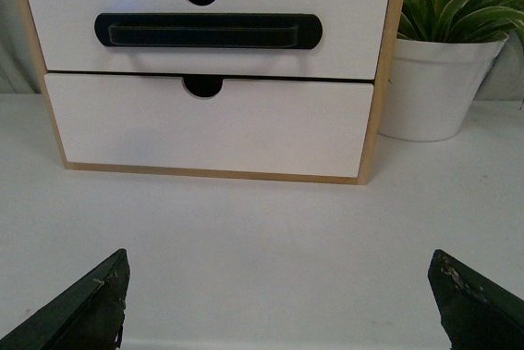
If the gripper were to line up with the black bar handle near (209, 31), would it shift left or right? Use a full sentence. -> In this image, the black bar handle near (209, 31) sits on the gripper's left.
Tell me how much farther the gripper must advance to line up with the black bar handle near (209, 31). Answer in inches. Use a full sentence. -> Counting only the direction the gripper points, the black bar handle near (209, 31) is ahead of the jaw tips by 9.8 in.
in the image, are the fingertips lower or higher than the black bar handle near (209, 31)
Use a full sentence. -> In the image, the fingertips appear lower than the black bar handle near (209, 31).
